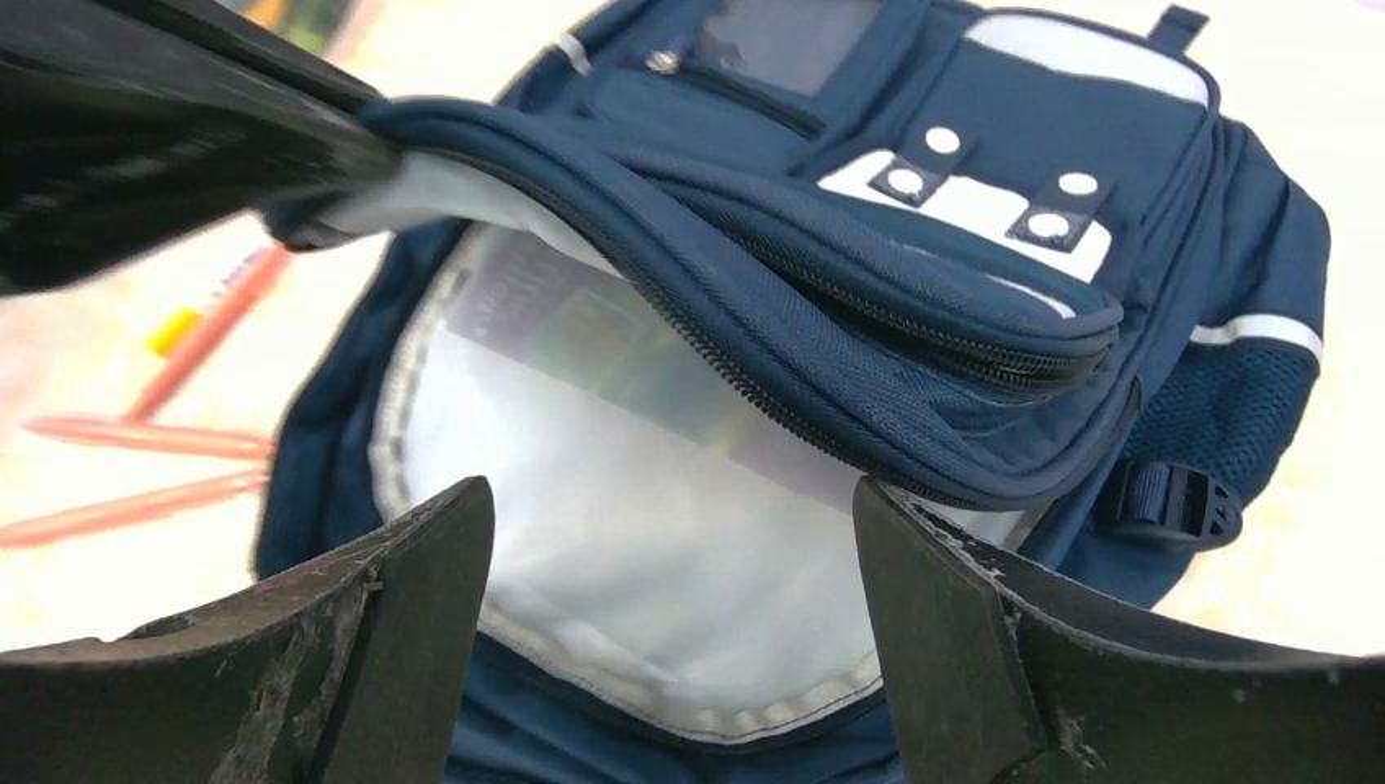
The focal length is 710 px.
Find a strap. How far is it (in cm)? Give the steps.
Location: (1166, 507)
Edge pixels: (1101, 497), (1242, 517)
Size in the image = sqrt((1242 - 1101)^2 + (517 - 497)^2) = 142 px
Real size: about 4.9 cm
Depth = focal length * real size / size in the image = 710 * 4.9 / 142 = 24.5 cm
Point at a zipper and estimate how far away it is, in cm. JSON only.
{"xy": [670, 61], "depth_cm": 33.9}
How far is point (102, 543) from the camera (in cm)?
33.4
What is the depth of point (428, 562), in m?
0.108
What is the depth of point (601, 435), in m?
0.273
